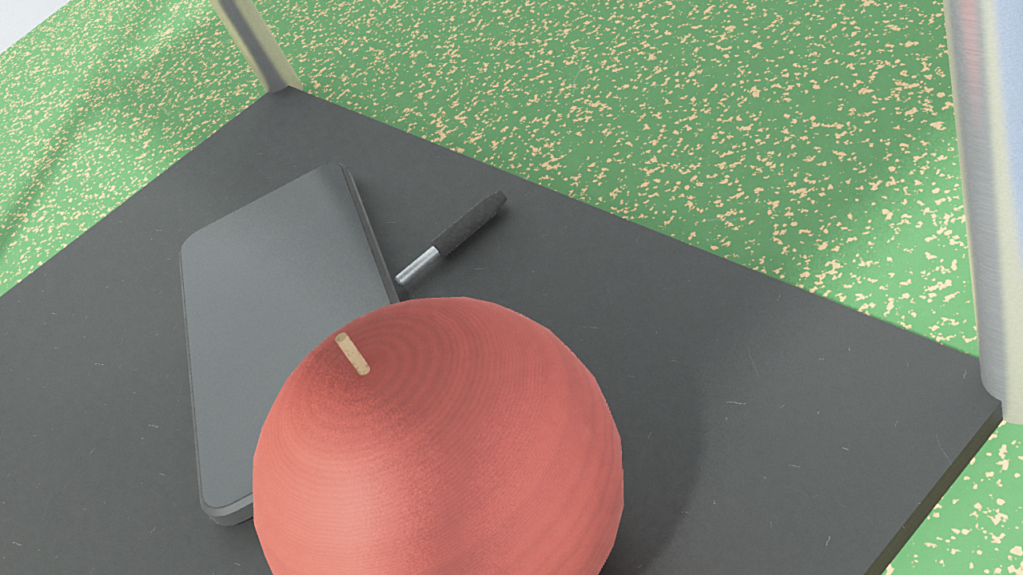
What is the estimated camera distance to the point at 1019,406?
0.758 feet

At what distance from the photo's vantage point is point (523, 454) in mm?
193

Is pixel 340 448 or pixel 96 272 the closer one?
pixel 340 448

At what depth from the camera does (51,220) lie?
1.642 feet

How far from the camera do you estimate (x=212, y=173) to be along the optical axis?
457mm

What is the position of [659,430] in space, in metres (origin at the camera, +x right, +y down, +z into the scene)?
(0.038, 0.037, 0.263)

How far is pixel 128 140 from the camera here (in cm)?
53.5

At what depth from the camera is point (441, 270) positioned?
0.34 meters

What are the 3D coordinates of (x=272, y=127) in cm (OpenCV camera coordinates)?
(-11.0, -7.4, 46.7)

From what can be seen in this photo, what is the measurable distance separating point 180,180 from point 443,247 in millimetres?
178

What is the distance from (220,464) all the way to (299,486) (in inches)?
4.61

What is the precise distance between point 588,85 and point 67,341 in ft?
0.76

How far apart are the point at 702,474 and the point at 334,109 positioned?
0.900 feet

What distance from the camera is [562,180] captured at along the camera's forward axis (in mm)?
369

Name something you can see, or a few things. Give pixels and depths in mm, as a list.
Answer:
- phone (268, 315): 349 mm

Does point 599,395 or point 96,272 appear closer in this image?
point 599,395

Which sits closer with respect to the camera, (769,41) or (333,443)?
(333,443)

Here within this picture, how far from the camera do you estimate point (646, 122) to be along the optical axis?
37.5 centimetres
